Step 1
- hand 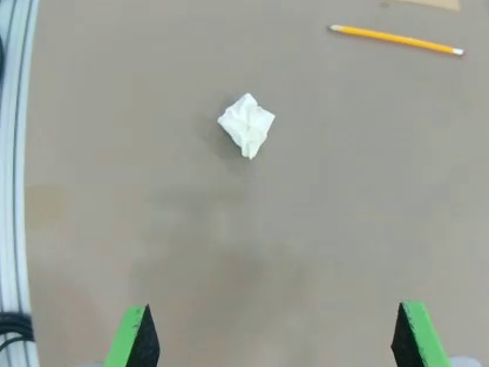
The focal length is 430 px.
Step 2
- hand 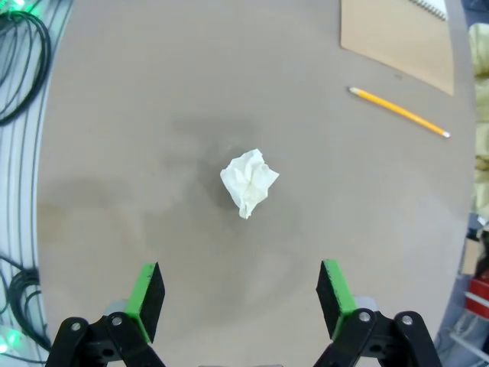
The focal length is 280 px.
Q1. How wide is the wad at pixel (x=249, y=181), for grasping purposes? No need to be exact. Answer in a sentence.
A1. Side to side, the width of the wad at pixel (x=249, y=181) is about 0.05 m.

